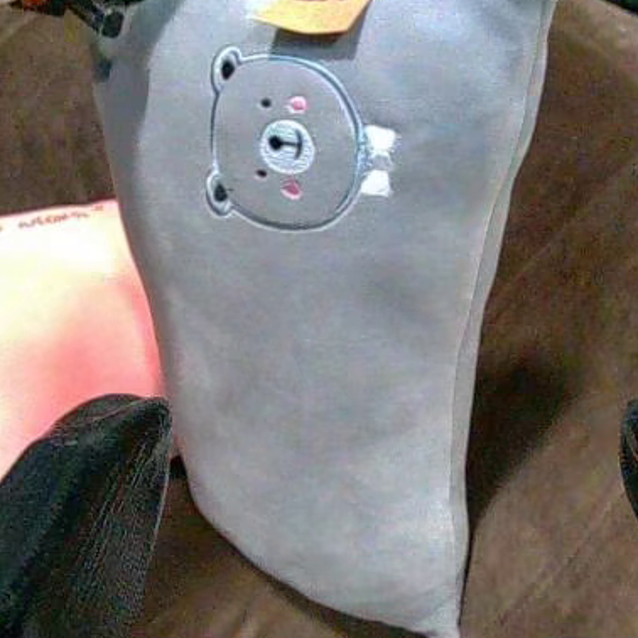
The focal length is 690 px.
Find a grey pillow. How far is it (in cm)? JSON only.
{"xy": [331, 282], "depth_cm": 32.5}
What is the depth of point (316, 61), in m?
0.283
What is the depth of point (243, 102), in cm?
30.0
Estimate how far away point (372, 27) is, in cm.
27.2
